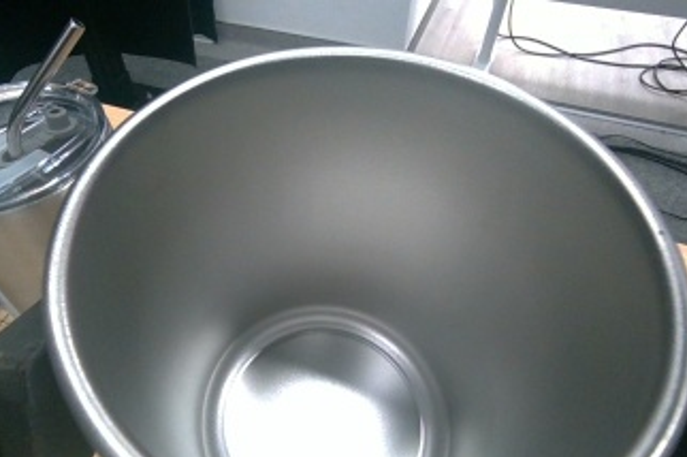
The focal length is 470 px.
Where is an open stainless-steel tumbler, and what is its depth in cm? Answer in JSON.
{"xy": [370, 289], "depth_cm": 12.3}
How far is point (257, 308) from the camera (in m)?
0.12
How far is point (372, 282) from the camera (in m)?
0.12
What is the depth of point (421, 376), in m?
0.12
